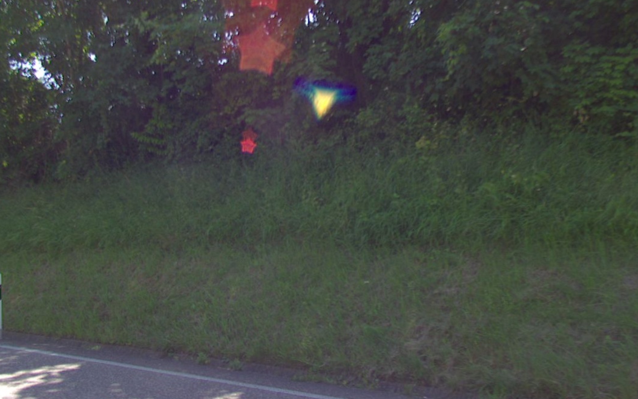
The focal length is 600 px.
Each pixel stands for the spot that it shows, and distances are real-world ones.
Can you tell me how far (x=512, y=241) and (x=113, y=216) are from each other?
26.2 feet

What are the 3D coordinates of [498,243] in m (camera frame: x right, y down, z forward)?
(2.18, 0.54, 7.86)

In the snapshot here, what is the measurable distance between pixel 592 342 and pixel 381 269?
8.76 feet

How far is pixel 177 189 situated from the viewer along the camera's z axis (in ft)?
40.2

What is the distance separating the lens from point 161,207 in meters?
11.7

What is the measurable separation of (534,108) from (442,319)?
4.54 meters

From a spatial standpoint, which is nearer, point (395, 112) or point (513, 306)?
point (513, 306)

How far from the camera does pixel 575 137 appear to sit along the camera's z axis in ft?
29.7

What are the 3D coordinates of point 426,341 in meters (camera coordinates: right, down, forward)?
(1.18, 1.54, 6.90)

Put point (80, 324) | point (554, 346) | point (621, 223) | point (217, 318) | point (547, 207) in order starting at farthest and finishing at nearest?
point (80, 324) → point (217, 318) → point (547, 207) → point (621, 223) → point (554, 346)

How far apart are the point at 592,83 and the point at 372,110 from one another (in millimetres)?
3439

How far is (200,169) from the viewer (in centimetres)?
1275

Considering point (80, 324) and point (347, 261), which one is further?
point (80, 324)

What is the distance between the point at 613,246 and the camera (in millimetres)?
7256

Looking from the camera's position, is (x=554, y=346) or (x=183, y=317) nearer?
(x=554, y=346)

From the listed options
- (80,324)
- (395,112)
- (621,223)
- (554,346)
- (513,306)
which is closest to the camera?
(554,346)

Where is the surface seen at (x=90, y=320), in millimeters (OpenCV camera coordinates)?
(-3768, 1937, 9462)

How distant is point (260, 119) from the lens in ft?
39.0

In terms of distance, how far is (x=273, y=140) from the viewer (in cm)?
1272

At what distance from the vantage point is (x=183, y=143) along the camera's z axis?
1359 cm

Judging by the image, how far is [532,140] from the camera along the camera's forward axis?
9225mm

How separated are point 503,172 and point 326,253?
8.76ft

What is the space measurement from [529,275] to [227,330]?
3832mm
